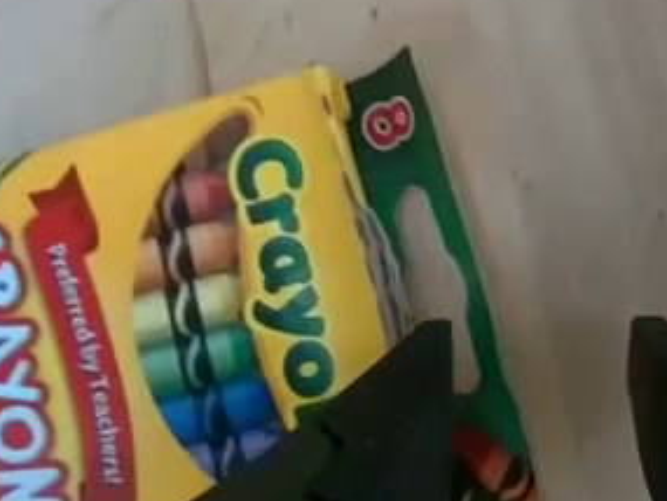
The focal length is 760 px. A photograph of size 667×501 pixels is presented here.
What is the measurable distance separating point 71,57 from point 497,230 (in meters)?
0.08

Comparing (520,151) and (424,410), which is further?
(520,151)

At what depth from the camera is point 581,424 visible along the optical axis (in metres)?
0.12

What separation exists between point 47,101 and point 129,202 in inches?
1.49

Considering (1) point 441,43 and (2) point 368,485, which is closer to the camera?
(2) point 368,485

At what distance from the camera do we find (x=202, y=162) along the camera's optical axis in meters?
0.12

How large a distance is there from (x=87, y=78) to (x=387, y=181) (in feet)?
0.20

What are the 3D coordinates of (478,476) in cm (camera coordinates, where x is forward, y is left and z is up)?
(10.8, -2.1, -3.2)

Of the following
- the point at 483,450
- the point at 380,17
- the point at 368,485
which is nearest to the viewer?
the point at 368,485

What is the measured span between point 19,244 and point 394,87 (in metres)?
0.06

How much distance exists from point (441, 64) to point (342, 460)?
0.252 feet

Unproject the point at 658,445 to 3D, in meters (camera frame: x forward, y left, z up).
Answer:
(0.090, -0.040, -0.024)

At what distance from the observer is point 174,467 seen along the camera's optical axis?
0.11 m

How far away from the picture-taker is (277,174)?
11.4 cm

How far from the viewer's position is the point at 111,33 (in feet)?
0.47

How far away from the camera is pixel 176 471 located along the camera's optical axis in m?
0.11

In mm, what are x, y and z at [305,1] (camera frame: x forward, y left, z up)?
(132, 4, 42)

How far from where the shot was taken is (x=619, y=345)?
0.11 meters

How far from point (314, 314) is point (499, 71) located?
50mm

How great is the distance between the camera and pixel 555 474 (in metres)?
0.12

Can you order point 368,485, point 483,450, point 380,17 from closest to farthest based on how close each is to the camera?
point 368,485, point 483,450, point 380,17

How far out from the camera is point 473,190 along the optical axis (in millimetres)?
122

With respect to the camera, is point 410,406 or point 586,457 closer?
point 410,406
